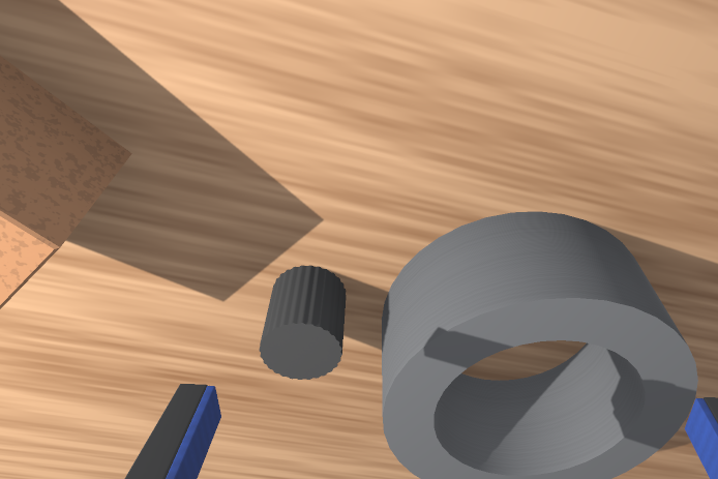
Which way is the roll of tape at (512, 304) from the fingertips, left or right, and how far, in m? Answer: 0.020 meters right
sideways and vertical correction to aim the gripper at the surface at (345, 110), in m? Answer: 0.033 meters left, then 0.041 meters up
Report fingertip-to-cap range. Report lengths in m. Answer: about 0.081 meters
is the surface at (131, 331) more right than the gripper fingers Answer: nope
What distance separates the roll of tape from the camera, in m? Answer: about 0.172 meters
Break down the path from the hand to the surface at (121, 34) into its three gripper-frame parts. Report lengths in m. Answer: 0.096 meters left, then 0.065 meters up, then 0.081 meters forward
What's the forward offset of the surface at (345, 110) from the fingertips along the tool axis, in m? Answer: about 0.087 meters
